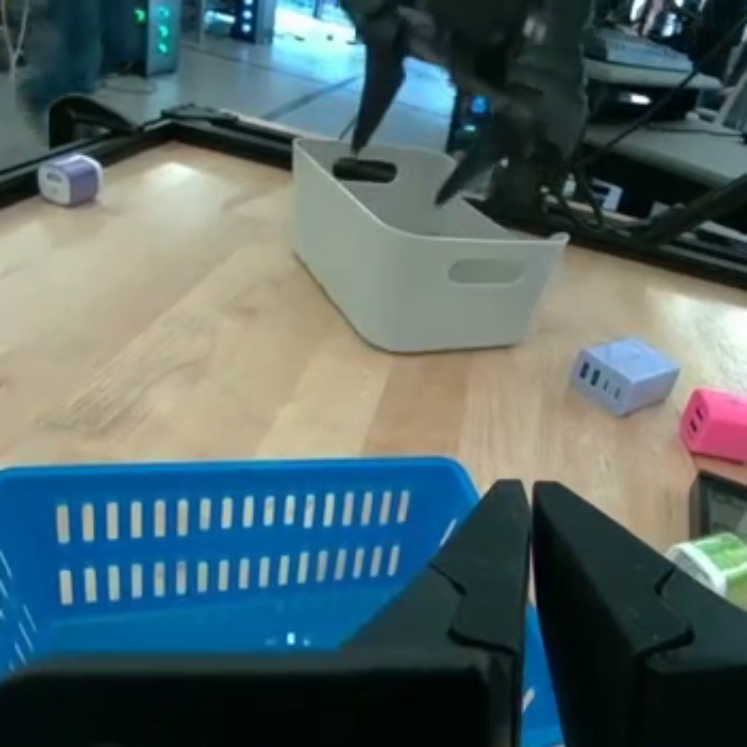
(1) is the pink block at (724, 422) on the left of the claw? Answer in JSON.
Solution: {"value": false}
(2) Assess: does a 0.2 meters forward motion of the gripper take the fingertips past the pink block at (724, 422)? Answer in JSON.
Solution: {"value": false}
